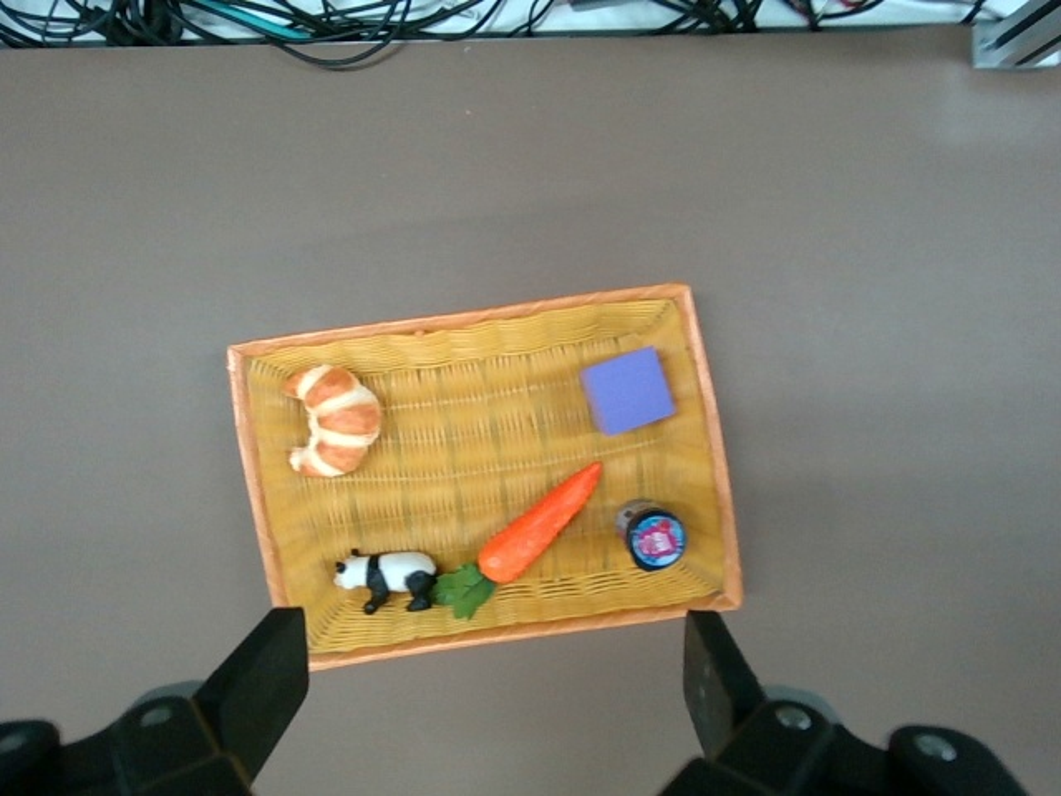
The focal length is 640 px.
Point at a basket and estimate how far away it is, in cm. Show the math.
Location: (488, 422)
Edges: (253, 510), (722, 441)
Apparent span = sqrt((722 - 253)^2 + (510 - 441)^2) = 474 px
Actual span ≈ 40.2 cm
Distance from the camera = focal length * actual span / apparent span = 640 * 40.2 / 474 = 54.3 cm
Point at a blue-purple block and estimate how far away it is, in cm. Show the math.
Location: (627, 390)
Edges: (591, 404), (665, 379)
Apparent span = sqrt((665 - 591)^2 + (404 - 379)^2) = 78 px
Actual span ≈ 6.6 cm
Distance from the camera = focal length * actual span / apparent span = 640 * 6.6 / 78 = 54.2 cm
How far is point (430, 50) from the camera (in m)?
0.598
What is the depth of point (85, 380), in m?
0.595
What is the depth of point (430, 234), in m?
0.602
